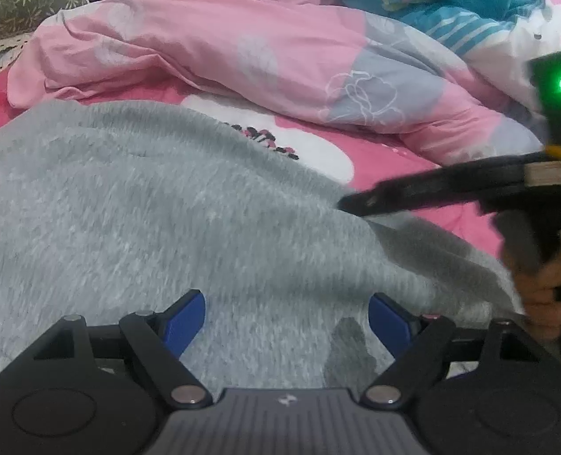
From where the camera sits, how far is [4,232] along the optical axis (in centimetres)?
11.9

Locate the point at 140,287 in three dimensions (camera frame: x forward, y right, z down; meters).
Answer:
(0.146, -0.067, 0.029)

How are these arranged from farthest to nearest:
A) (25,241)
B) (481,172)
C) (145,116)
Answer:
(145,116) > (481,172) > (25,241)

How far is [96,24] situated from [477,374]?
38.6 centimetres

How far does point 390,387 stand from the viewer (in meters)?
0.064

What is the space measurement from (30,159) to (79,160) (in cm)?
3.4

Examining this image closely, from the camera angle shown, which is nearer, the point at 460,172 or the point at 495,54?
the point at 460,172

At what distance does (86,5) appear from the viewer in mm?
255

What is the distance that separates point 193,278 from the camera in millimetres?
159

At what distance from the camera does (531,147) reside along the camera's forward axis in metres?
0.380

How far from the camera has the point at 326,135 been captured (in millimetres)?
352

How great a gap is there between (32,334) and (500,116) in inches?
23.39

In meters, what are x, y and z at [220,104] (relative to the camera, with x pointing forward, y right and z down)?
(0.325, -0.063, -0.128)

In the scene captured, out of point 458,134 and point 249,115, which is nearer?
point 249,115

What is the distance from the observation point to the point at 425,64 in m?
0.427

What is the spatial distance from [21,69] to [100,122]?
135 mm

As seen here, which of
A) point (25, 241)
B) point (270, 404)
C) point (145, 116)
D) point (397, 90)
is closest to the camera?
point (270, 404)

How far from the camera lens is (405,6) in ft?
1.495

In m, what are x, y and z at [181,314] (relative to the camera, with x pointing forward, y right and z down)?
(0.112, -0.036, 0.031)

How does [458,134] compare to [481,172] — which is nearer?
[481,172]

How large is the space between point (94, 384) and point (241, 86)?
31.5 cm

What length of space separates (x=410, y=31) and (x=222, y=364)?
0.540 m

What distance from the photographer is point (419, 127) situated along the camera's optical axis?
404 millimetres
